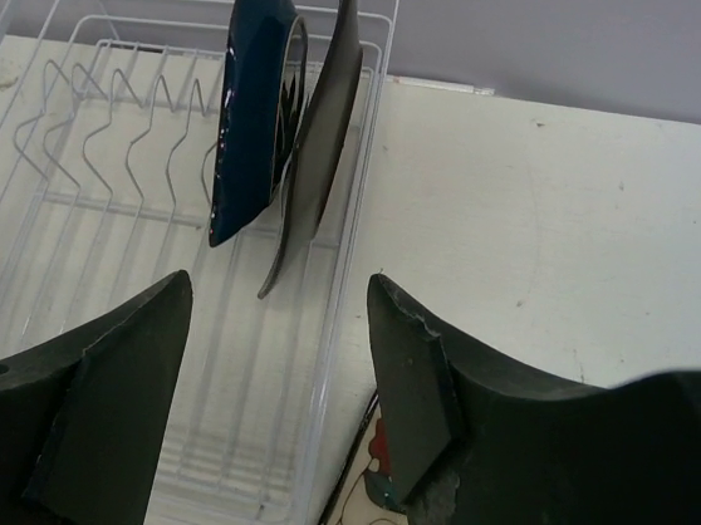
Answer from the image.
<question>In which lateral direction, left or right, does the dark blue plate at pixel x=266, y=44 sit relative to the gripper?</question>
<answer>left</answer>
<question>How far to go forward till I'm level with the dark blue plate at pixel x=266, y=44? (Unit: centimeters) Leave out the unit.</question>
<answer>19.3</answer>
